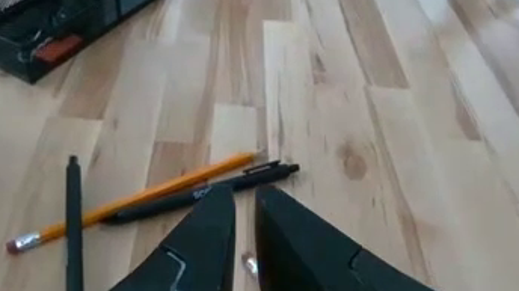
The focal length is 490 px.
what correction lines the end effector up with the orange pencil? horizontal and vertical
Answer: 121 mm left and 113 mm down to line up with the orange pencil.
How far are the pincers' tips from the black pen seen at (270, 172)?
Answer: Close to 245 mm.
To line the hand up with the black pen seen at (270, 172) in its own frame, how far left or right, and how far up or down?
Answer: To center the black pen seen at (270, 172) on the tool axis, the gripper moves 34 mm right and 96 mm down.
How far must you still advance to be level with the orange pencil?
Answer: Approximately 160 mm.
